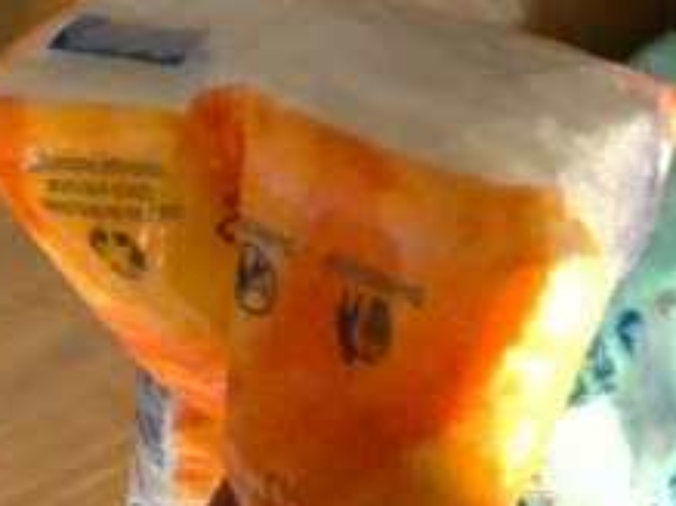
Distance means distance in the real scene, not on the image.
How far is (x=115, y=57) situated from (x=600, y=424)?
0.299 feet

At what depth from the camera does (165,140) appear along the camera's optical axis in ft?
0.249

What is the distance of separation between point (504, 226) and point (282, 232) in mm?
16

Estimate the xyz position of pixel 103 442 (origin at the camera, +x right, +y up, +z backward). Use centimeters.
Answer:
(-4.0, -3.2, -17.5)

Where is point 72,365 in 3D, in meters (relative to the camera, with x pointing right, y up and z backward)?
(-0.043, -0.018, -0.168)

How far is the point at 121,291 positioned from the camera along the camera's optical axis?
3.21 inches

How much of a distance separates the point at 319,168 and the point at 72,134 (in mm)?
23

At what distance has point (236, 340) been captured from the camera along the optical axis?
0.074m

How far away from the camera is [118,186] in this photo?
7.8cm

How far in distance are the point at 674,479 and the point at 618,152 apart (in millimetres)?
93

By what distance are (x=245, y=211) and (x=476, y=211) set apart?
0.017m

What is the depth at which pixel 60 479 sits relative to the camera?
0.176 metres

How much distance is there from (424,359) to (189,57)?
32 mm

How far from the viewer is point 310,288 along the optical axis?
68mm

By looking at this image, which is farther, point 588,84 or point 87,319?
point 87,319

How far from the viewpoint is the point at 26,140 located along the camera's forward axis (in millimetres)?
81

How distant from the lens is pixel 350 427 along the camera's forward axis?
2.66 inches

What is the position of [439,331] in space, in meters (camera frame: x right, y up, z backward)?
(0.007, -0.005, -0.065)

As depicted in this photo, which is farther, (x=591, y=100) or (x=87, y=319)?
(x=87, y=319)

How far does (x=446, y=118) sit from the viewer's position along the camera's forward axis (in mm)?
69
